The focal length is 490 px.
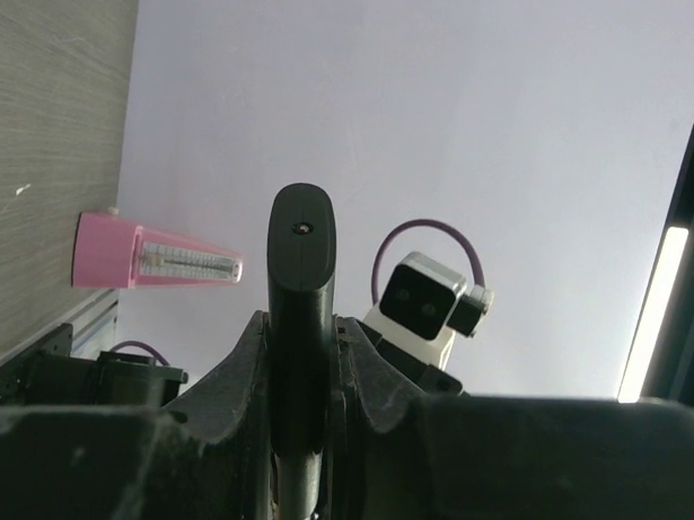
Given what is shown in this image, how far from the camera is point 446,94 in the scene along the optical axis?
2.575 feet

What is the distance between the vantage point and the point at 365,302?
0.825 metres

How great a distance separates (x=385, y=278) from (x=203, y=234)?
30.6 cm

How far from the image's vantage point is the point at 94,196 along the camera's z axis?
1.979 feet

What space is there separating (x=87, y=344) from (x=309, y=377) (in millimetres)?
662

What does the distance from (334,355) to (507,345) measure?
2.748 ft

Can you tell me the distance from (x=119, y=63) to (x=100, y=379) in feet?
1.342

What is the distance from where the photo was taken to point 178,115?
723 mm

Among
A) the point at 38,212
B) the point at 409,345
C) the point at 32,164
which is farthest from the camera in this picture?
the point at 38,212

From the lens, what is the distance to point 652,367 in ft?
7.450

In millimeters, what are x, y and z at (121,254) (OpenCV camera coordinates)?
(-274, -7, 573)

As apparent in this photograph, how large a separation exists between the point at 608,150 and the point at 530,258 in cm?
22.1

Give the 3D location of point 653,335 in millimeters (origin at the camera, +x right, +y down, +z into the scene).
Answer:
(1384, 342, 2275)

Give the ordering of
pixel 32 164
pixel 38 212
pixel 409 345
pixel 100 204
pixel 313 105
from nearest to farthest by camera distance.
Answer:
pixel 409 345 < pixel 32 164 < pixel 38 212 < pixel 100 204 < pixel 313 105

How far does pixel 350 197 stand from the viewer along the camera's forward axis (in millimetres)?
790

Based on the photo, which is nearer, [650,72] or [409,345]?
[409,345]

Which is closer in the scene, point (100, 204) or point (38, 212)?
point (38, 212)

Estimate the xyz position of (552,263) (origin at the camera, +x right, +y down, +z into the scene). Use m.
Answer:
(0.354, 0.006, 0.866)

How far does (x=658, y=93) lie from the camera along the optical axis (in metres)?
0.840

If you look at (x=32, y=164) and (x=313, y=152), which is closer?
(x=32, y=164)

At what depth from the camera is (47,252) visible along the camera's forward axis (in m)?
0.491

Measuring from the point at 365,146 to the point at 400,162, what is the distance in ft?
0.208

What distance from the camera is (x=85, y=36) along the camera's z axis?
500 mm
